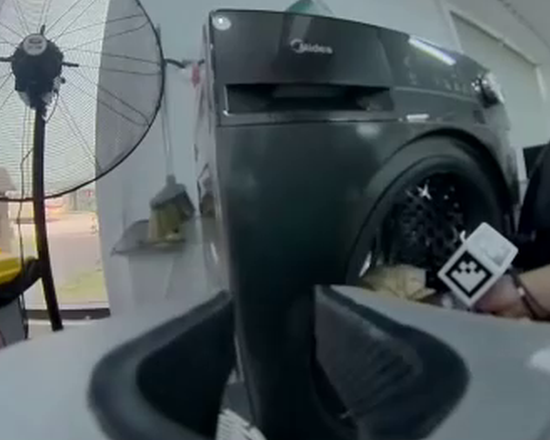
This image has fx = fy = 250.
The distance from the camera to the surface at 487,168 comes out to 34.3 centimeters.
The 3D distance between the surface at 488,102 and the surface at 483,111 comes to 4.1 centimeters.
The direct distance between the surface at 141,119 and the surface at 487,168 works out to 101.7 centimeters.
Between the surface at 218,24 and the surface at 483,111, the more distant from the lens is the surface at 483,111.
